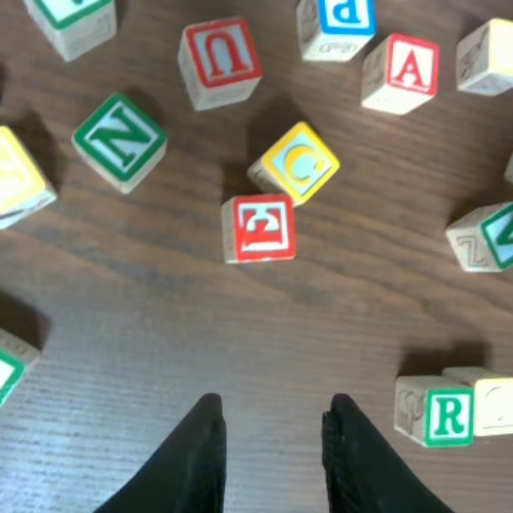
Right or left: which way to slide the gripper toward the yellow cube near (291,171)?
Right

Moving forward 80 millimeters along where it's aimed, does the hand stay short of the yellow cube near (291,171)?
Yep

